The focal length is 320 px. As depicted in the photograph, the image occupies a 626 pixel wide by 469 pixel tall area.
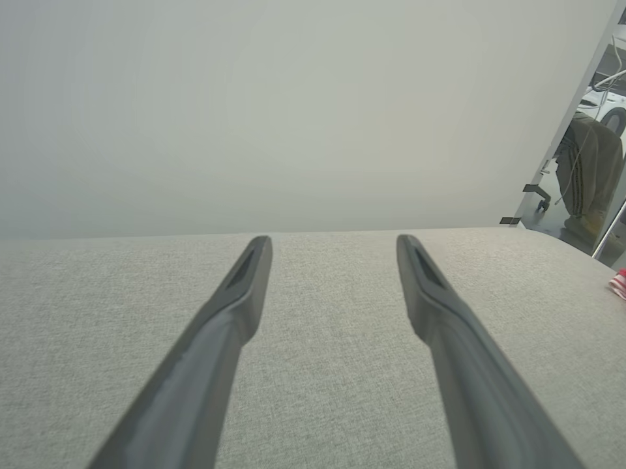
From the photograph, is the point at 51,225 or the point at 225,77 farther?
the point at 51,225

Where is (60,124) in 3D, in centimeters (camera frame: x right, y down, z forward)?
(-39.0, -17.1, 48.3)

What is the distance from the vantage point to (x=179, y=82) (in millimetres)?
486

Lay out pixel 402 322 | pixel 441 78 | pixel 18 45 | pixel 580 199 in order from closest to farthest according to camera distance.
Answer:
pixel 402 322 < pixel 18 45 < pixel 441 78 < pixel 580 199

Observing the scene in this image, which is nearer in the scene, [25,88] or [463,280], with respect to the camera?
[463,280]

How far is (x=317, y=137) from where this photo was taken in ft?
1.898

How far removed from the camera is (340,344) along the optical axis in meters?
0.261

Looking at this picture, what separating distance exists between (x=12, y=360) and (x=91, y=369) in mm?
54

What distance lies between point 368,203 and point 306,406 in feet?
1.690

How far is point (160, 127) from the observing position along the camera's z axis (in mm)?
516

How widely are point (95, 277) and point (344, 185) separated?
18.15 inches

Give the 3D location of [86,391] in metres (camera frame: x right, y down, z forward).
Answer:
(-0.142, 0.099, 0.201)

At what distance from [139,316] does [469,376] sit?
10.28 inches

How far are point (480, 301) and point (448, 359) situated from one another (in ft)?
1.037

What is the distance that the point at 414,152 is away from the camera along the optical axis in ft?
2.084

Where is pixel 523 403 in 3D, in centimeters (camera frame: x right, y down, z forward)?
(3.8, 3.0, 5.5)

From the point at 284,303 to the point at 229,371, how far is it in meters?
0.225

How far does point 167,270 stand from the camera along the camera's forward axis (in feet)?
1.034

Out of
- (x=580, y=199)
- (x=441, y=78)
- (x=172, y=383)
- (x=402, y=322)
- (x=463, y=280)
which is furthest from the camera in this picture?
(x=580, y=199)

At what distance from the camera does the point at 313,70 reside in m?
0.514

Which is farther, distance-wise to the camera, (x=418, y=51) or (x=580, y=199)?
(x=580, y=199)

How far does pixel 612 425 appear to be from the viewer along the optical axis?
23.5 centimetres

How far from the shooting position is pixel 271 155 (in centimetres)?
58.0
